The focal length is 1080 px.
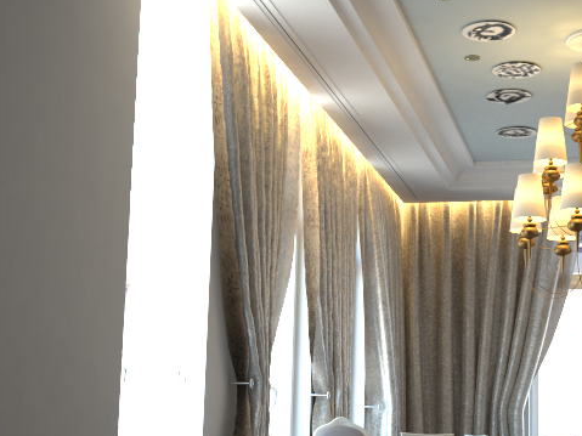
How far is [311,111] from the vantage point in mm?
10261

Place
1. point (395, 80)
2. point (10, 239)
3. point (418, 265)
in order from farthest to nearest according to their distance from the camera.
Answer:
point (418, 265) > point (395, 80) > point (10, 239)

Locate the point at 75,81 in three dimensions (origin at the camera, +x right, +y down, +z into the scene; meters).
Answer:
(-1.15, -0.73, 5.85)

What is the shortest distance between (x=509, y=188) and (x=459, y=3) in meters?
5.16

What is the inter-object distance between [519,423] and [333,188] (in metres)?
4.31

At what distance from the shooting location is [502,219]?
13.8 metres

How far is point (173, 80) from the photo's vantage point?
8085 mm

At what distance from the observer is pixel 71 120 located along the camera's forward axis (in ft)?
19.0

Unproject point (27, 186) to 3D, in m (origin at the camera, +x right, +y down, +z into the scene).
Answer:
(-1.29, -0.15, 5.32)

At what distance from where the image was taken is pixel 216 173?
7.83 meters

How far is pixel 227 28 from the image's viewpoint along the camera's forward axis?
25.9 feet

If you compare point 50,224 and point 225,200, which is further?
point 225,200

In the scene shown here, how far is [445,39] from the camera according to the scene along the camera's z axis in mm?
8933

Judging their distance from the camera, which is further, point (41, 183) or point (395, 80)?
point (395, 80)

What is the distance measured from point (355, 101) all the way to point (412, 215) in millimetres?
4394

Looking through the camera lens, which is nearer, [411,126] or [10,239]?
[10,239]

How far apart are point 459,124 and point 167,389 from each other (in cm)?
505

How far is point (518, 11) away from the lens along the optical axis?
8300 mm

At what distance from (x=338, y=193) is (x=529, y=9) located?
3104mm

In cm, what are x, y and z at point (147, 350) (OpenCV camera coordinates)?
(-103, 95, 772)

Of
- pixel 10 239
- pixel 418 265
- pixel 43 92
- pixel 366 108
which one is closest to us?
pixel 10 239

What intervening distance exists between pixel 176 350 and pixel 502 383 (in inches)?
258

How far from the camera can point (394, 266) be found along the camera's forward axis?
42.9 ft
